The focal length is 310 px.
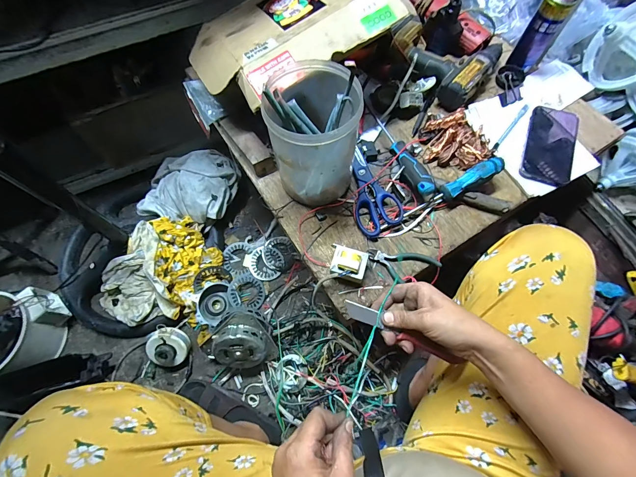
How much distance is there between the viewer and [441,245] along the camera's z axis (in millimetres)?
504

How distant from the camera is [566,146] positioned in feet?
1.803

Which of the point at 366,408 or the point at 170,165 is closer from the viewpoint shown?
the point at 366,408

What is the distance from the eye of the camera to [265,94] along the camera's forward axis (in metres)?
0.407

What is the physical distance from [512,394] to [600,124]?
57.7 cm

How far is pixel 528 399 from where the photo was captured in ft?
1.041

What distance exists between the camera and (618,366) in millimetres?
518

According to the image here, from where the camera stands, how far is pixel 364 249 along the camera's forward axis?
1.669 ft

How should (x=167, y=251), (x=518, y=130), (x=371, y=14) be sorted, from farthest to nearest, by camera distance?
(x=167, y=251), (x=518, y=130), (x=371, y=14)

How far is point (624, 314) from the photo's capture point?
0.601 m

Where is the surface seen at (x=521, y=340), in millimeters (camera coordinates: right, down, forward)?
(256, 129, 387)

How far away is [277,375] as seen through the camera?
71.7 centimetres

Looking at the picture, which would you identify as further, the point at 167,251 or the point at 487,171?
the point at 167,251

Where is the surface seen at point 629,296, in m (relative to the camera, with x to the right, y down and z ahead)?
(0.619, 0.115, 0.610)

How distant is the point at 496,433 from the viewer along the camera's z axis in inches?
14.99

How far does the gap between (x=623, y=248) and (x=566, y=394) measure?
1.771ft

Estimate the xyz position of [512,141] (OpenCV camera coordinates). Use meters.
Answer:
(0.377, -0.189, 0.597)

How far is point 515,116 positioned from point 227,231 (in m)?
0.739

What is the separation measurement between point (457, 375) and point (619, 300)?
1.404ft

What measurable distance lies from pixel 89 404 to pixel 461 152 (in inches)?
25.53

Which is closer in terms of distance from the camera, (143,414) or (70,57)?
(143,414)

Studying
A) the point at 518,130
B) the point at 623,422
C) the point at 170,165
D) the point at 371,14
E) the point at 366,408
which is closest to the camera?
the point at 623,422

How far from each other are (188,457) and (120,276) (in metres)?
0.549
